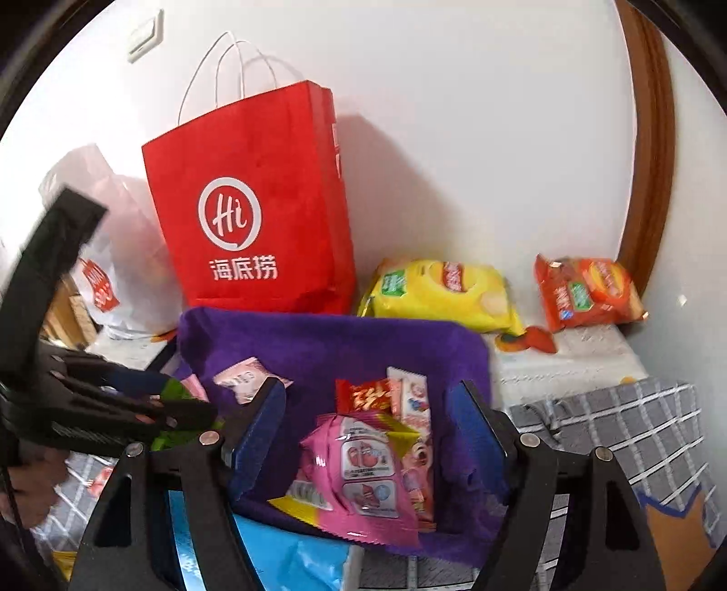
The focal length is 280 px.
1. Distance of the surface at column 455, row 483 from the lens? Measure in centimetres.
14.1 centimetres
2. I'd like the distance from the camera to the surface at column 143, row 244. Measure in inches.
11.4 inches
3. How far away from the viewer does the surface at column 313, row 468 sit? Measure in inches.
5.4 inches
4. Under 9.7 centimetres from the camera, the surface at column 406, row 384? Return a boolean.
false
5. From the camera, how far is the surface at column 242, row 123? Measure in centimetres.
19.8 centimetres
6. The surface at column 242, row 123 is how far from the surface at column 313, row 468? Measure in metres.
0.282 metres
